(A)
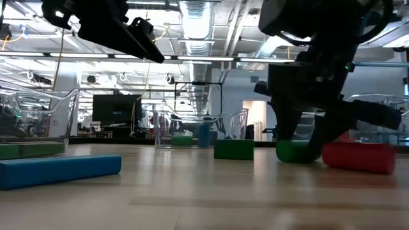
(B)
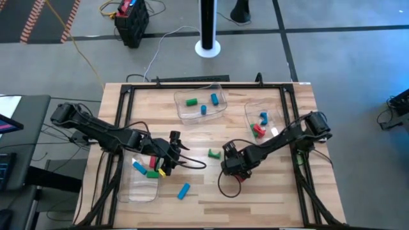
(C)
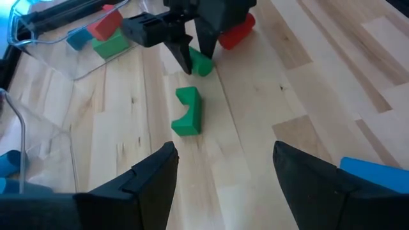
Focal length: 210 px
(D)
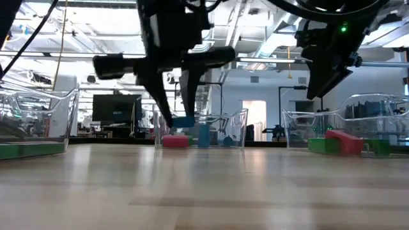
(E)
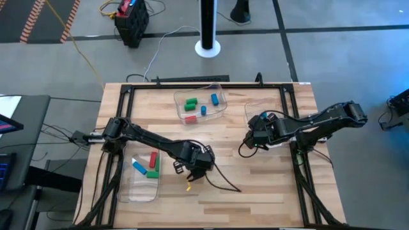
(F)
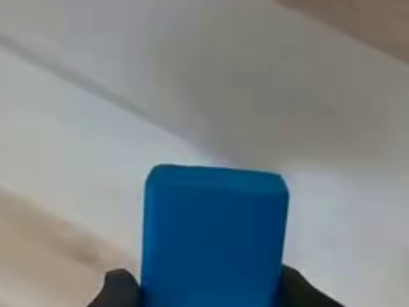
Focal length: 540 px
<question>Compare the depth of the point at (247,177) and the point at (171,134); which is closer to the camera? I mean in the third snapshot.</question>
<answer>Of the point at (247,177) and the point at (171,134), the shallower in depth is the point at (247,177).</answer>
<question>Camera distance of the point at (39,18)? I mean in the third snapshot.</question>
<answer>Looking through the camera, the point at (39,18) is about 0.526 m away.</answer>
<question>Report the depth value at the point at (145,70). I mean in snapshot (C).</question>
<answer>Looking through the camera, the point at (145,70) is about 0.370 m away.</answer>
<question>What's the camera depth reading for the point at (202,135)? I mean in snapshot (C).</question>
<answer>The photo places the point at (202,135) at a depth of 0.279 m.</answer>
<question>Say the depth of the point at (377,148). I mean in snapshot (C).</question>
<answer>The photo places the point at (377,148) at a depth of 0.218 m.</answer>
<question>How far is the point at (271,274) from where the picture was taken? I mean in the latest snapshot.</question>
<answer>Seen from the camera, the point at (271,274) lies at a depth of 0.094 m.</answer>
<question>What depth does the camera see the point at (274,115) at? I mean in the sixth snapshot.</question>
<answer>From the look of it, the point at (274,115) is 0.150 m from the camera.</answer>
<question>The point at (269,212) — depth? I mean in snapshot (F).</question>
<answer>The estimated depth of the point at (269,212) from the camera is 0.092 m.</answer>
